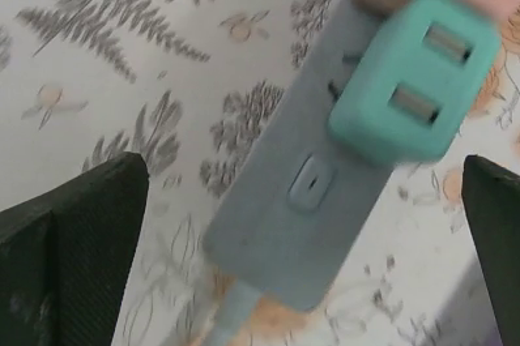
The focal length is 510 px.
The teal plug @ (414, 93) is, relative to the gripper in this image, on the right.
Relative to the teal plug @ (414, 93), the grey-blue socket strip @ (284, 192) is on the left in the image.
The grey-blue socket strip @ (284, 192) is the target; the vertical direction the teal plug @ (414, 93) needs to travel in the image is down.
